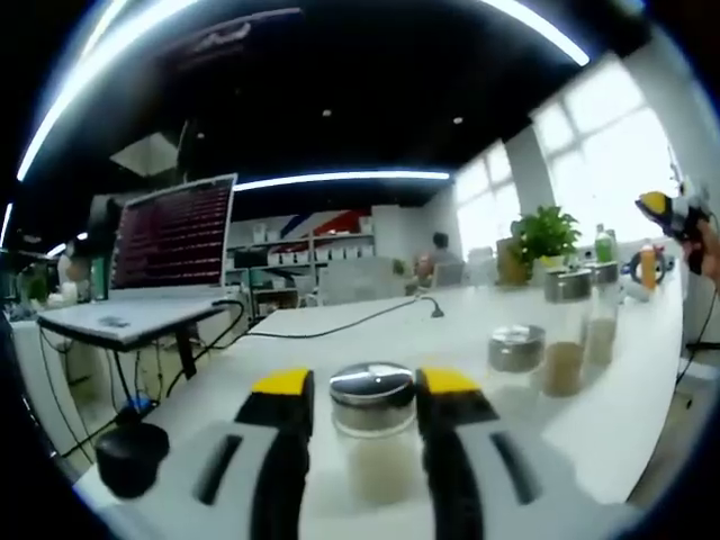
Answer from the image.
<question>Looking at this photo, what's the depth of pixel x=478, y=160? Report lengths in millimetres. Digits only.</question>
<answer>3517</answer>
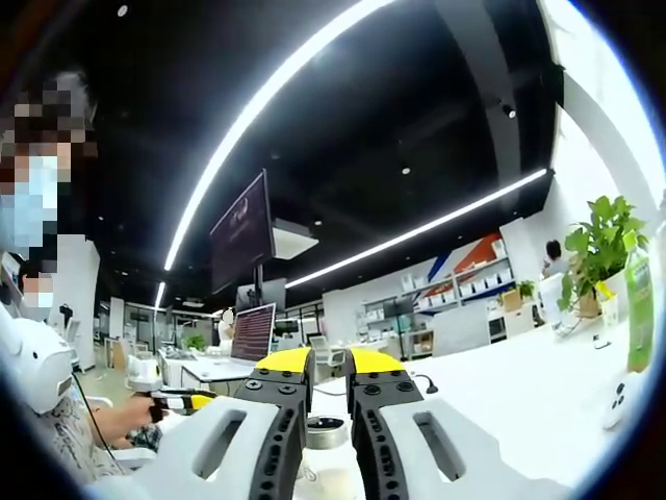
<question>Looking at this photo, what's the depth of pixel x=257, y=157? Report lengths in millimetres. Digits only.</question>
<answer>2288</answer>
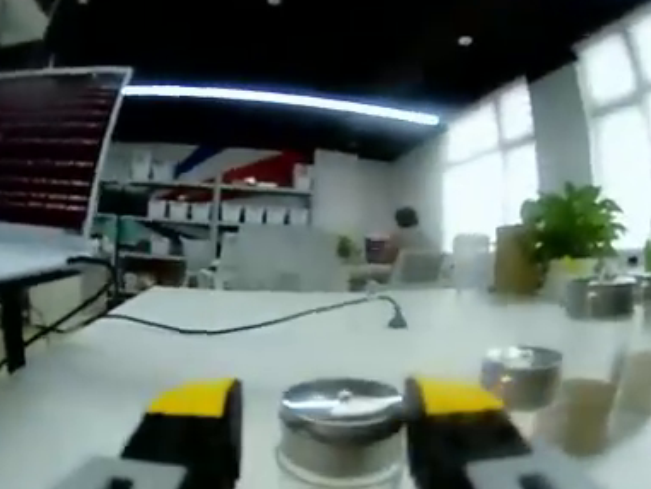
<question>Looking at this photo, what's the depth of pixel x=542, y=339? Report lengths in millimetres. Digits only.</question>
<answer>497</answer>
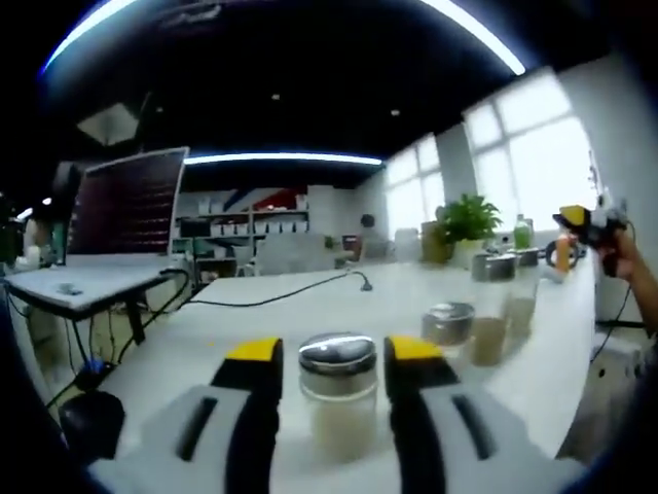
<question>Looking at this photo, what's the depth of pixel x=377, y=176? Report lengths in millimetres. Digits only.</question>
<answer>5001</answer>
